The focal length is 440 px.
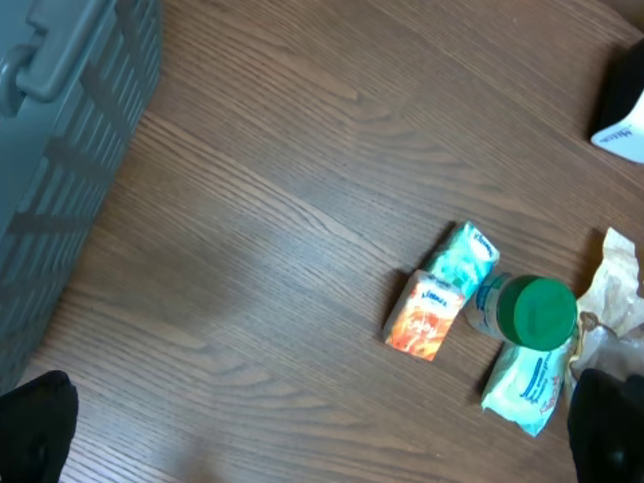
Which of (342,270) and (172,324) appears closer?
(172,324)

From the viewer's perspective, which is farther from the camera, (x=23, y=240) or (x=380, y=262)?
(x=380, y=262)

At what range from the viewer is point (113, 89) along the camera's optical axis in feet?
0.78

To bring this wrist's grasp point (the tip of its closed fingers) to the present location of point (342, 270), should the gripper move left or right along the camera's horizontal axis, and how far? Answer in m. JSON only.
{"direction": "right", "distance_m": 0.024}

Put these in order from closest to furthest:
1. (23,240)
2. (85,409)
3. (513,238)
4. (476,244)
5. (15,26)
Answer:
1. (23,240)
2. (15,26)
3. (85,409)
4. (476,244)
5. (513,238)

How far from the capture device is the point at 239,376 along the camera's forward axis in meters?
0.41

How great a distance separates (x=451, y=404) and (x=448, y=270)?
0.483 ft

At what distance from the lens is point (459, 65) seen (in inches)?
18.20

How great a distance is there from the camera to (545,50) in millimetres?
487

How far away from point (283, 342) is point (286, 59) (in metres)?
0.27

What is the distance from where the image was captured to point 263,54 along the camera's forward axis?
413mm

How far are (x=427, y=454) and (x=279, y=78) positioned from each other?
0.41m

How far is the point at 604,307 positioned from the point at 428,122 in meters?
0.28

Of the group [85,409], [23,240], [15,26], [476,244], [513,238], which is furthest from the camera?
[513,238]

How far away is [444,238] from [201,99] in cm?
27.7

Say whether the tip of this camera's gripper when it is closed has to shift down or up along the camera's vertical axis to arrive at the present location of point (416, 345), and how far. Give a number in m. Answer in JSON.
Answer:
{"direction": "down", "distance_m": 0.065}

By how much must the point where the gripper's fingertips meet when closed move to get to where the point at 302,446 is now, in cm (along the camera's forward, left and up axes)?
(32.7, 1.5, -16.5)

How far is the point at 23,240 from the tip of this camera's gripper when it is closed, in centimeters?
16.2

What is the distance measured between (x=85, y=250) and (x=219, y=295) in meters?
0.12

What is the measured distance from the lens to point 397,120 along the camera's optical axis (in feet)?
1.46

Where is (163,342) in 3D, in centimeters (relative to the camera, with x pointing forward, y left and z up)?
(39.2, 14.5, -9.2)

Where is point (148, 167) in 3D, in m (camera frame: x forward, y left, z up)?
(0.389, 0.157, 0.067)

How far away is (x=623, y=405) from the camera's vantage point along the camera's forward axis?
0.07 m

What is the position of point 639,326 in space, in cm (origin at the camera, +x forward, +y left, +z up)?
(47.3, -34.1, -9.2)

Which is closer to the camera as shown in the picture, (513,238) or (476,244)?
(476,244)

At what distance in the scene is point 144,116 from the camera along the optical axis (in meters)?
0.39

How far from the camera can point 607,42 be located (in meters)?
0.51
